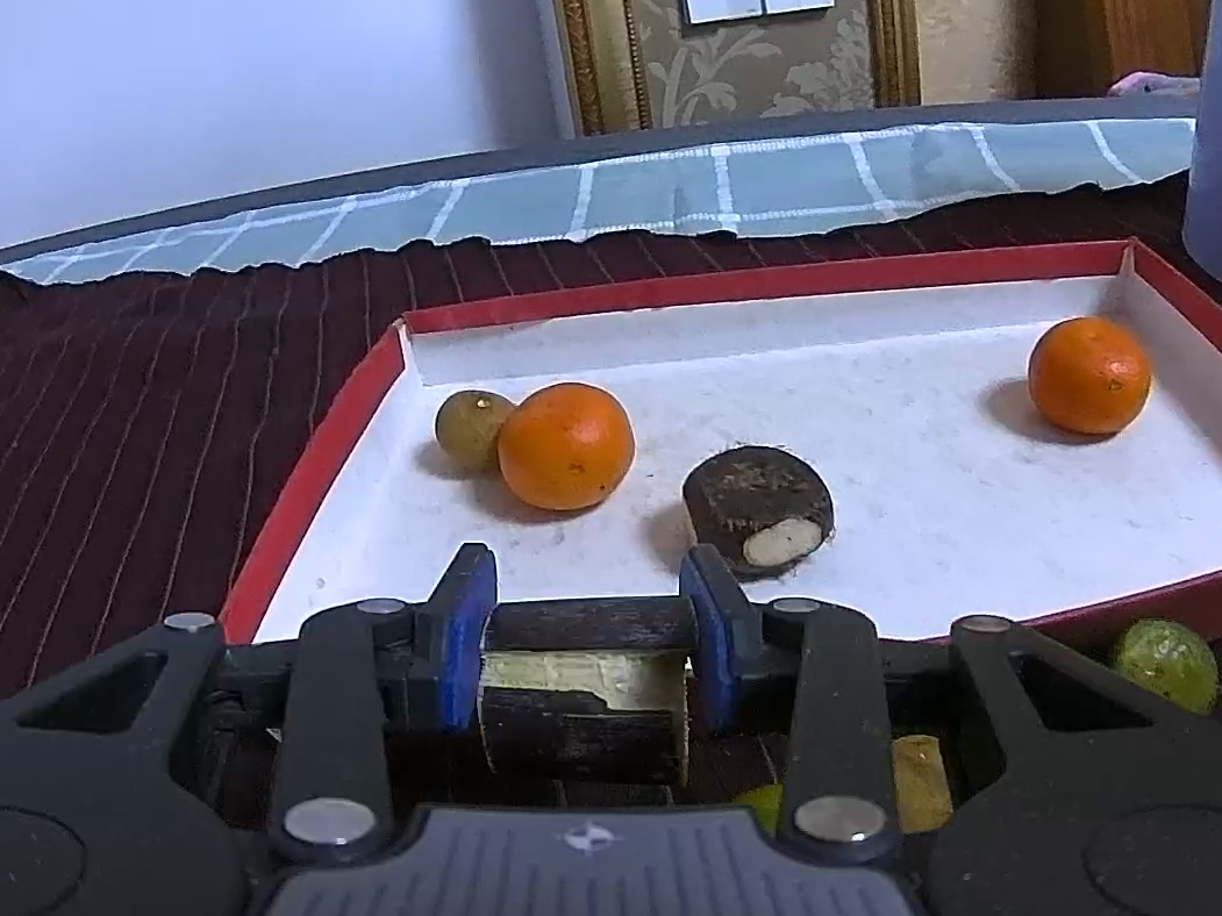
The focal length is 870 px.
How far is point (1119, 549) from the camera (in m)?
0.22
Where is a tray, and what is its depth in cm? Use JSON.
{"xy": [888, 372], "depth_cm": 31.8}
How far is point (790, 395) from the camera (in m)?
0.32
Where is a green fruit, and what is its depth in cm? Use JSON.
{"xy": [1160, 656], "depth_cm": 15.5}
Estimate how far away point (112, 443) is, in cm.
36.5
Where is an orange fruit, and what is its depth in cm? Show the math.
Pixel: (566, 445)
Edges: (500, 469), (631, 426)
Apparent size = sqrt((631 - 500)^2 + (469 - 426)^2) = 138 px
Real size ≈ 4.3 cm
Depth = focal length * real size / apparent size = 870 * 4.3 / 138 = 27.1 cm
